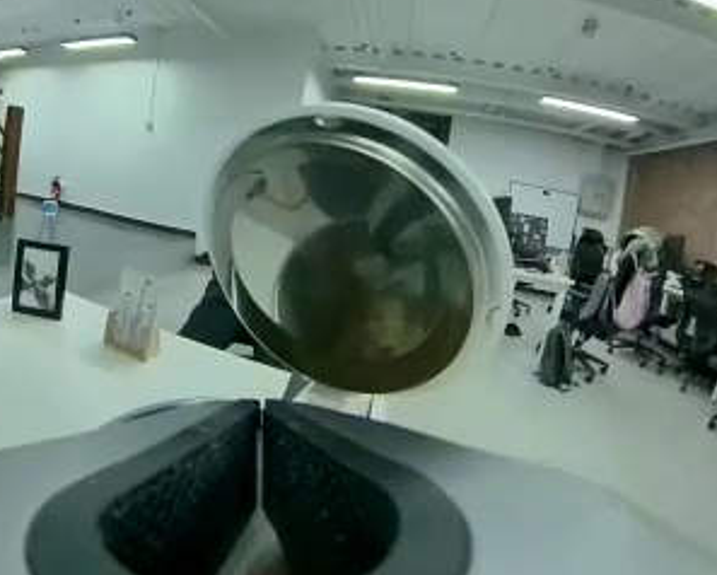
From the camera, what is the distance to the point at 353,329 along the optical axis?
15.9 cm

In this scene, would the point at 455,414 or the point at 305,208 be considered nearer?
the point at 305,208

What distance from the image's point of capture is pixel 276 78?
343.2 cm

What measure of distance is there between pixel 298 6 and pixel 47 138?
4142 millimetres

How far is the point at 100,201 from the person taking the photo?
3987 mm

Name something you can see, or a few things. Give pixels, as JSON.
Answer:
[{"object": "lid", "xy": [356, 247]}]

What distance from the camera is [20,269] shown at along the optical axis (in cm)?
52.7

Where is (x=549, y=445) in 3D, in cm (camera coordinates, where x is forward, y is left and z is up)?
(212.6, -115.2, -94.7)

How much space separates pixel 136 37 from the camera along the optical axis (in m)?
3.097

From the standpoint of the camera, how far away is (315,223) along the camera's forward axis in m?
0.142

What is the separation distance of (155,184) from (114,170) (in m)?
0.717

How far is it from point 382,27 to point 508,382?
3.509 meters

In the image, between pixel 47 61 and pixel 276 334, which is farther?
pixel 47 61

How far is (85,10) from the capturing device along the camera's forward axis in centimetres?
253.8

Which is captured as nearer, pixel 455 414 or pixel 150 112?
pixel 455 414

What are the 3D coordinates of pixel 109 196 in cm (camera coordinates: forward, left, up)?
(395.8, 324.2, 113.4)

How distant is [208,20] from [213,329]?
10.734 feet

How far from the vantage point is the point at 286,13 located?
3048 millimetres
